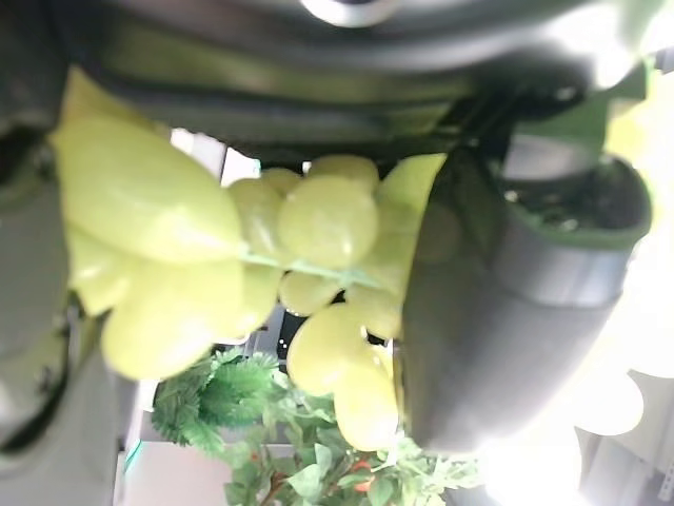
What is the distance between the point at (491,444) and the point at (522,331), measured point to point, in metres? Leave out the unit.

0.040

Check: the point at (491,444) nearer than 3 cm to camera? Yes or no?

no

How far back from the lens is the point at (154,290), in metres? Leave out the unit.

0.068

